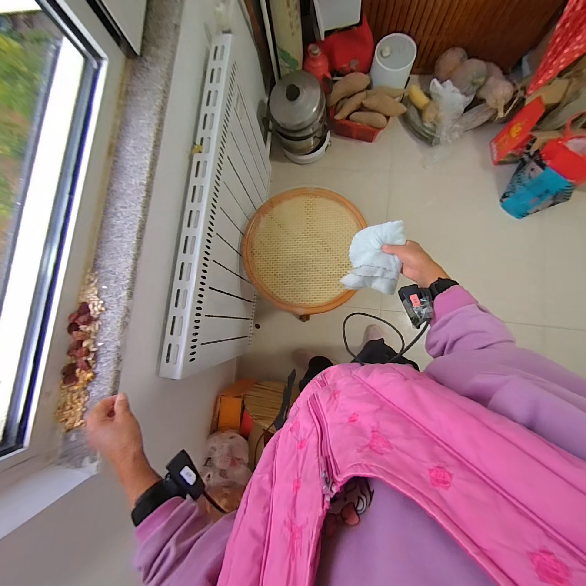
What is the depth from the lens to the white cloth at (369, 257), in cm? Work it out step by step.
Edges: (390, 221), (390, 294)
Physical size parallel to the image plane ~ 17.1 cm
Size in pixels = 294 - 221 = 73 px
Focal length ~ 250 px
Distance from the camera = focal length * physical size / size in pixels = 250 * 17.1 / 73 = 58.6 cm
